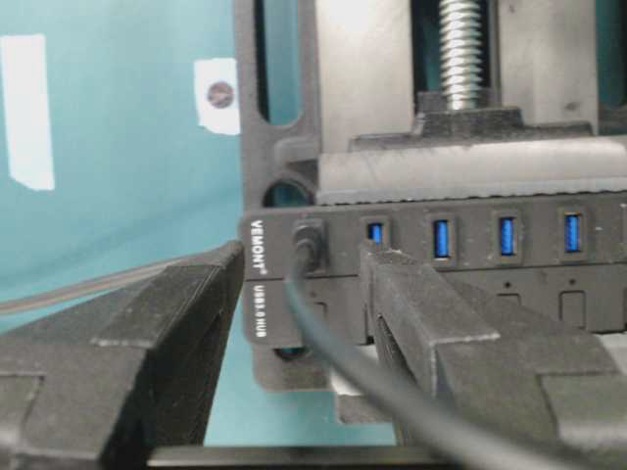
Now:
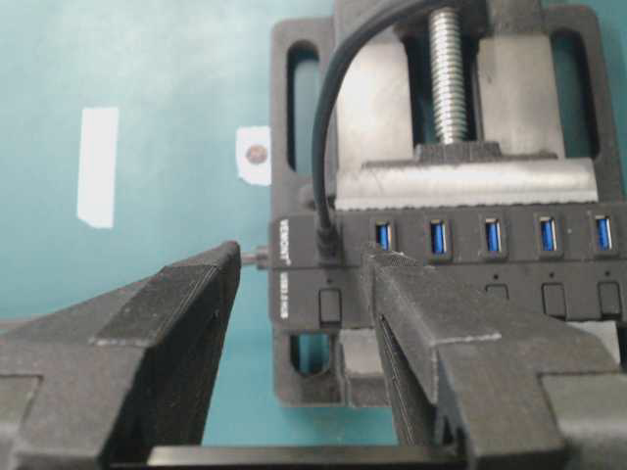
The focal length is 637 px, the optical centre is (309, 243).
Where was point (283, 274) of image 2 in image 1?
[258, 286]
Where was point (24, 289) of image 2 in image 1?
out of view
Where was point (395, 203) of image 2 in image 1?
[391, 194]
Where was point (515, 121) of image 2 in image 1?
[540, 66]
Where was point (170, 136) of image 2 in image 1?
[113, 72]
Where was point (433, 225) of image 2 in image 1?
[436, 223]
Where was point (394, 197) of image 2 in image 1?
[390, 187]
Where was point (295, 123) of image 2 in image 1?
[266, 53]
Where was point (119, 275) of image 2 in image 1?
[68, 247]
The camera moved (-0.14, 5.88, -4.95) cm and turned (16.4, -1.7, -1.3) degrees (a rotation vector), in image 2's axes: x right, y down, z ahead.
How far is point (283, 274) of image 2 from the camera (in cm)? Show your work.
Same point in image 1: (258, 286)
Lens distortion: small
With the camera's turn undone = (258, 286) rotated by (-16.4, 1.7, 1.3) degrees = (271, 477)
Parallax in y = 477 - 274 = 203 px
Pixels from centre = 477 - 243 = 234 px
Depth = (focal length * move down - pixels from centre * move ahead) / parallax = (637 * 5.88 - 234 * (-4.95)) / 203 = (3745.56 - (-1158.3)) / 203 = 4903.86 / 203 = 24.2 cm
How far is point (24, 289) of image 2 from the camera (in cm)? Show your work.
Same point in image 1: out of view, so can't triangulate
Estimated depth: about 30.6 cm
